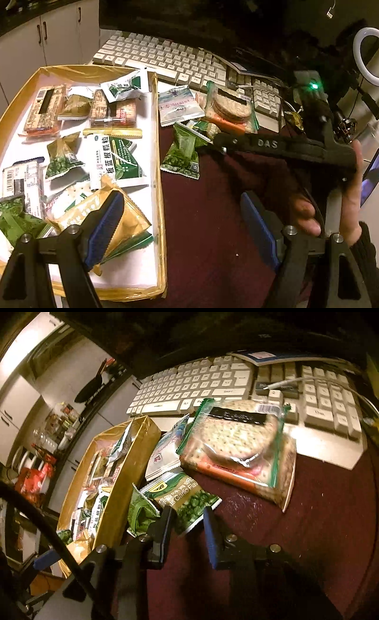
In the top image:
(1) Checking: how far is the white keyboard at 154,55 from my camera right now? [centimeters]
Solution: 31.6 centimeters
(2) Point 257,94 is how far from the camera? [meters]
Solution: 0.350 meters
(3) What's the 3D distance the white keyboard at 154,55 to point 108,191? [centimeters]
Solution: 28.3 centimeters
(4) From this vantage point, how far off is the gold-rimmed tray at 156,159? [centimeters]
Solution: 18.3 centimeters
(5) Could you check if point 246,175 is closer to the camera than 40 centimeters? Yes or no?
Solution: yes
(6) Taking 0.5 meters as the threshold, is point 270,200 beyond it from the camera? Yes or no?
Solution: no
